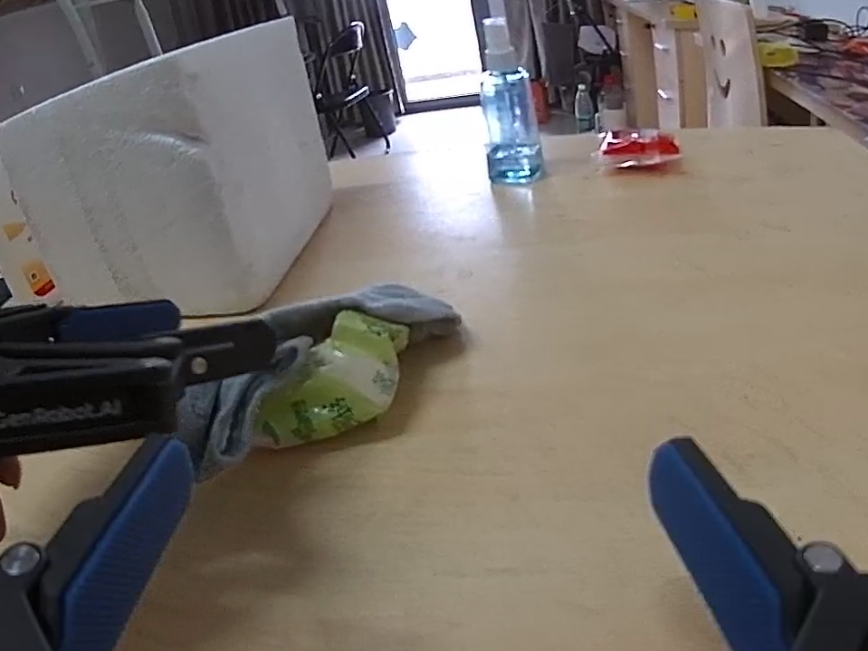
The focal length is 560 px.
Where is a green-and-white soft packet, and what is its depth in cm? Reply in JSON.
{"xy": [333, 394], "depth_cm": 21.2}
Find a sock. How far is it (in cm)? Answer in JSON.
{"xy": [383, 303], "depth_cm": 23.7}
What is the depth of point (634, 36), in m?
2.167
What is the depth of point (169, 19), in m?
3.365
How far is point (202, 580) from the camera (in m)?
0.168
